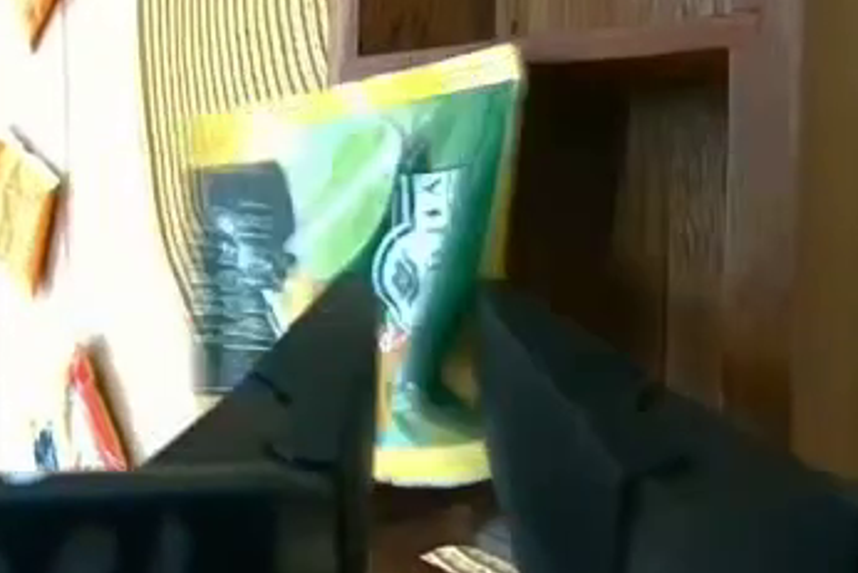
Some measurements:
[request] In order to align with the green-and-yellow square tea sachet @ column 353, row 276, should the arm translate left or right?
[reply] left
